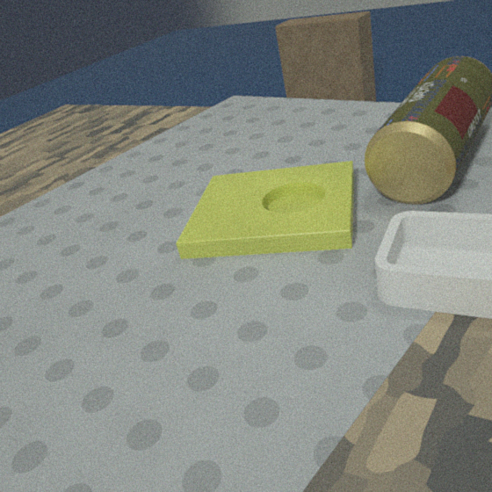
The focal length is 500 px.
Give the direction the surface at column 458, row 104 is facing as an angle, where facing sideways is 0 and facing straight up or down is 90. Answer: 47 degrees.
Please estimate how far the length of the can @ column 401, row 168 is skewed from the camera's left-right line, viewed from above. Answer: 59 degrees.
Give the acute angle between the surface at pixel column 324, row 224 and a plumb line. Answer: 90 degrees.
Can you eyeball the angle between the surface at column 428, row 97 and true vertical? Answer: 87 degrees.
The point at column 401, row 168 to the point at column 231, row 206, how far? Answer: 11cm.
